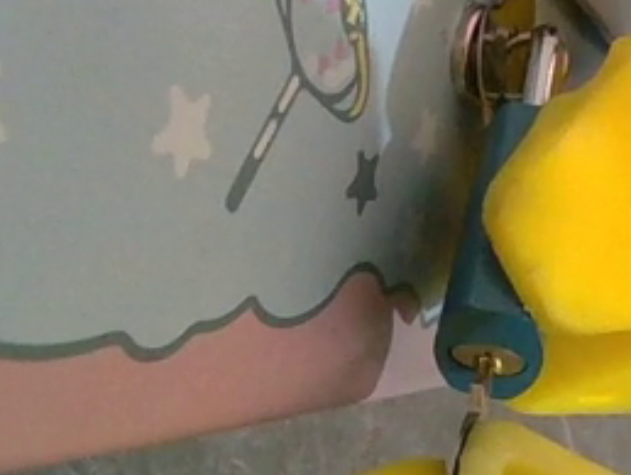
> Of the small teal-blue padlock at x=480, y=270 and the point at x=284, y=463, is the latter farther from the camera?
yes
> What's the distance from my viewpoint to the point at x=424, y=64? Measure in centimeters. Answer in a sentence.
Measured from the camera, the point at x=424, y=64 is 10.1 centimeters away.
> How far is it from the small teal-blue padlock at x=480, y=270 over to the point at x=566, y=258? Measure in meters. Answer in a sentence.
The direct distance between the small teal-blue padlock at x=480, y=270 and the point at x=566, y=258 works out to 0.013 meters.
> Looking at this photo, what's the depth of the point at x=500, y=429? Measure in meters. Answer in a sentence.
Looking through the camera, the point at x=500, y=429 is about 0.089 meters away.
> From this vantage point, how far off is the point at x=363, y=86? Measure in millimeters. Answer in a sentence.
The point at x=363, y=86 has a depth from the camera of 91 millimeters.
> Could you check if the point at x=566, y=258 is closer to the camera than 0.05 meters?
no
